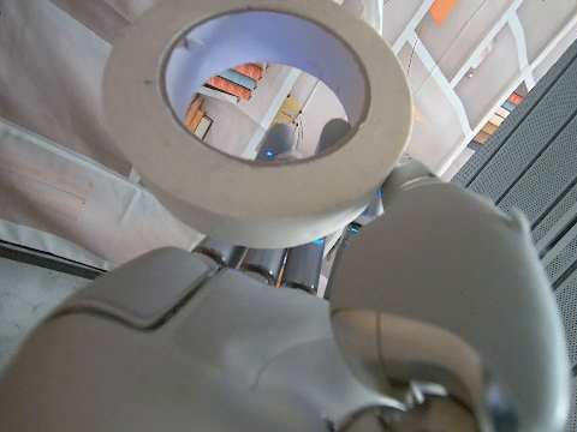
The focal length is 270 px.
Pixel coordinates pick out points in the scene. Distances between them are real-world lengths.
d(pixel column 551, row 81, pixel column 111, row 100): 1.942 m
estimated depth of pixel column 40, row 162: 0.491 m
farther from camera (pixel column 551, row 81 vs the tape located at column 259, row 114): pixel column 551, row 81
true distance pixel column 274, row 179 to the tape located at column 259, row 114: 0.477 m
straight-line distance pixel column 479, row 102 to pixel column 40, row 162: 0.893 m
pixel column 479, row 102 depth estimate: 0.607 m
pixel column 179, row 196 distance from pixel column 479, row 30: 0.714 m
